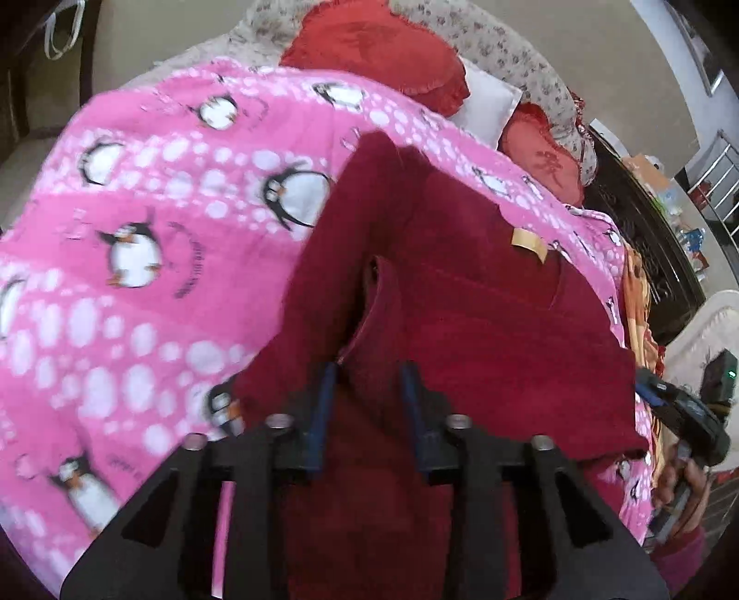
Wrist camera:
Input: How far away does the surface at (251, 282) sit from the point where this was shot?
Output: 15.3 cm
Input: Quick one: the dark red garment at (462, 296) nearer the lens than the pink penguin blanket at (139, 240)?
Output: no
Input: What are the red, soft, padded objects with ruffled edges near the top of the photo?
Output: Pillows or cushions
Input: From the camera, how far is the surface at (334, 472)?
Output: 11.6 cm
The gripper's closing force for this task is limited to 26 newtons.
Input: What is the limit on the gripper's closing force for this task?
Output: The gripper's closing force is limited to 26 newtons.
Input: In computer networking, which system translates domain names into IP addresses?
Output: The Domain Name System (DNS)
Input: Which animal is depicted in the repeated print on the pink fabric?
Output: Penguins
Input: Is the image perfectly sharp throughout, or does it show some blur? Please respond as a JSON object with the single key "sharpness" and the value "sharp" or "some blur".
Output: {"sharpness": "some blur"}
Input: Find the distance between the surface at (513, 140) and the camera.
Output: 65.9 cm
